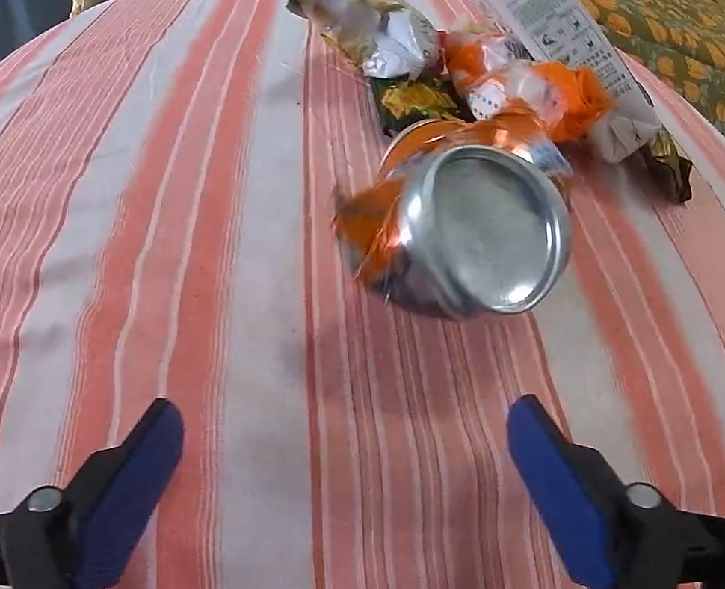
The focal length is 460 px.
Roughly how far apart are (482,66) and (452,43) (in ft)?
0.093

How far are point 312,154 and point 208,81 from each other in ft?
0.310

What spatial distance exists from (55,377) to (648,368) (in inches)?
8.55

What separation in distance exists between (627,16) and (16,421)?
0.735 m

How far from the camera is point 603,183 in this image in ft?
0.722

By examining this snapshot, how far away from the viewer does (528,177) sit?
0.389 feet

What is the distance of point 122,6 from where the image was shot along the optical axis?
1.022ft

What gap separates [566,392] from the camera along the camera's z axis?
14.5cm

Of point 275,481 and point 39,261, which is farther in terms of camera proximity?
point 39,261

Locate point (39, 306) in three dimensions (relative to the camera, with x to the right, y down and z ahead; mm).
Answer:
(-121, 5, 141)

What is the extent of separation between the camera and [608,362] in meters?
0.154

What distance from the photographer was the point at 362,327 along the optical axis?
0.502ft

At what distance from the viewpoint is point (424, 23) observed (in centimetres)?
21.3

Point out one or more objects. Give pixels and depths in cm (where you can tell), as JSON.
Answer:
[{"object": "crushed orange drink can", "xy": [471, 227], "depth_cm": 11.5}, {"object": "orange-flowered cover", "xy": [722, 33]}, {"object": "silver-gold snack bag", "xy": [378, 25], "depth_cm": 20.5}, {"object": "round striped table", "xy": [124, 250], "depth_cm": 16.0}, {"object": "white carton", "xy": [565, 33], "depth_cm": 17.4}, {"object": "orange wrapper", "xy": [528, 93], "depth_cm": 17.3}]

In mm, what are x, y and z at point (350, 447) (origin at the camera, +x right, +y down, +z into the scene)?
(-3, 45, 128)

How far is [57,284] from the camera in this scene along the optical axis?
0.483ft

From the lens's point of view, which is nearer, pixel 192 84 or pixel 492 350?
pixel 492 350

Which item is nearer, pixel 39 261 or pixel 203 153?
pixel 39 261
